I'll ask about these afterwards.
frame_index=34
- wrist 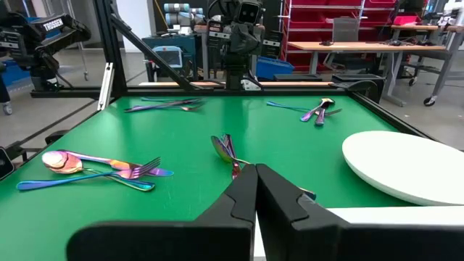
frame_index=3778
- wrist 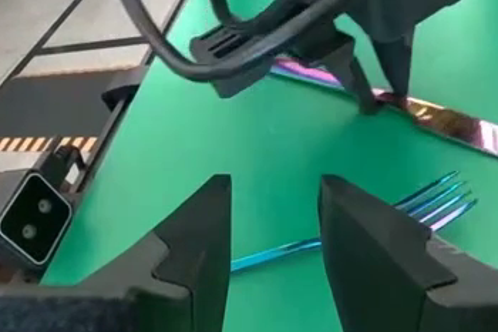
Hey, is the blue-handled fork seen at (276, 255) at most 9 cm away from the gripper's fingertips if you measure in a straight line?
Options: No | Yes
No
